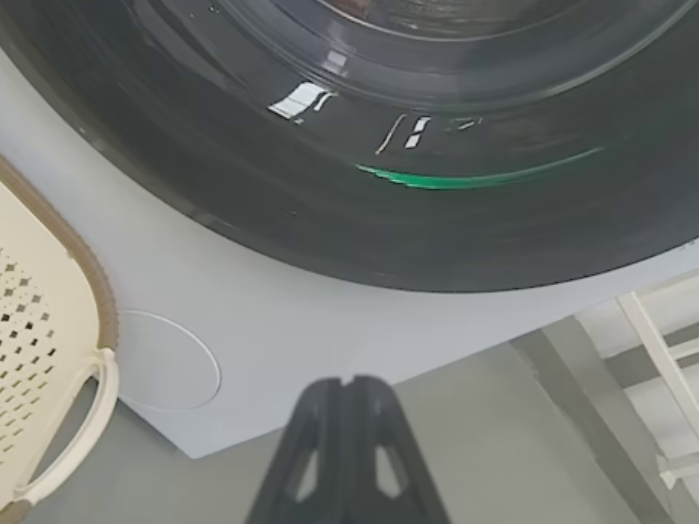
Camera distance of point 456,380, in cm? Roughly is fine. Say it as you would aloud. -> One hundred nineteen centimetres.
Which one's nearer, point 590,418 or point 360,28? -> Point 360,28.
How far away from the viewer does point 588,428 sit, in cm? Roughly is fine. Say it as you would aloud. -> One hundred fifty-five centimetres.
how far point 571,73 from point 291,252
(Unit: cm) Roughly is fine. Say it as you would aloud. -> Seventeen centimetres.
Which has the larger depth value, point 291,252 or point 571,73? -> Point 291,252.
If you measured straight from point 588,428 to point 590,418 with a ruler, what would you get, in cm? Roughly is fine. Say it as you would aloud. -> Four centimetres.
